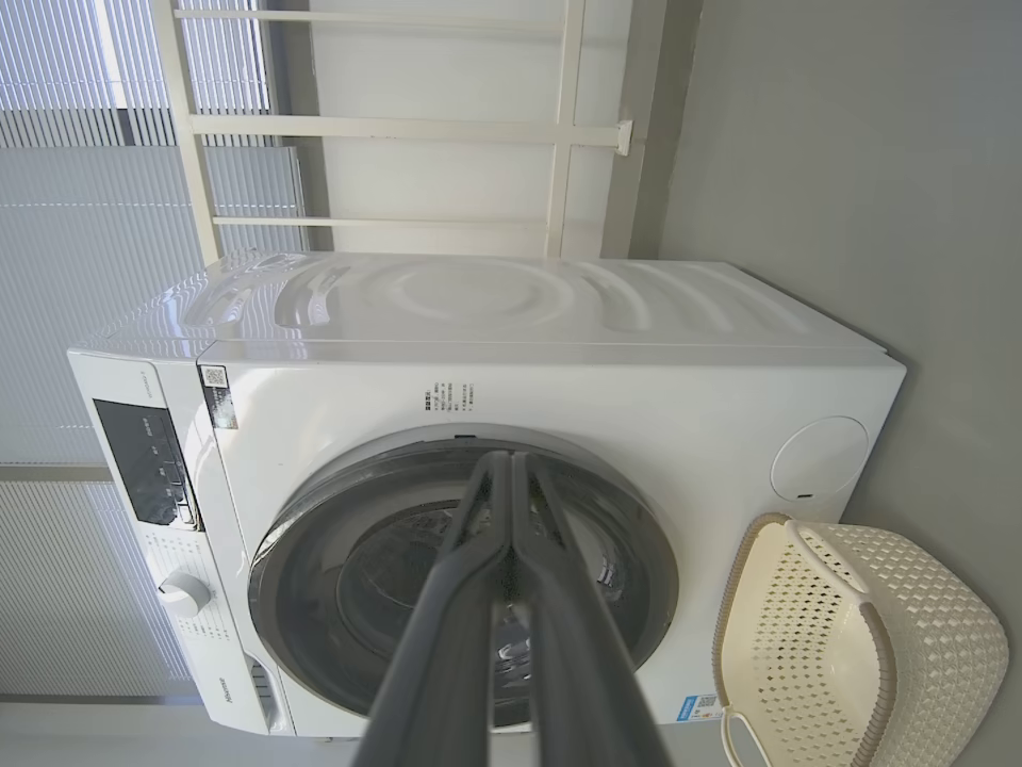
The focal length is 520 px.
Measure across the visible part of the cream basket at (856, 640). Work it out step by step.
True size ≈ 28.2 cm
Opposite edges: (715, 640), (1005, 640)
Size in pixels = 1005 - 715 = 290 px
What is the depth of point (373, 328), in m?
0.517
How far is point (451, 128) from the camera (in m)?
1.125
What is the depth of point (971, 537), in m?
0.453
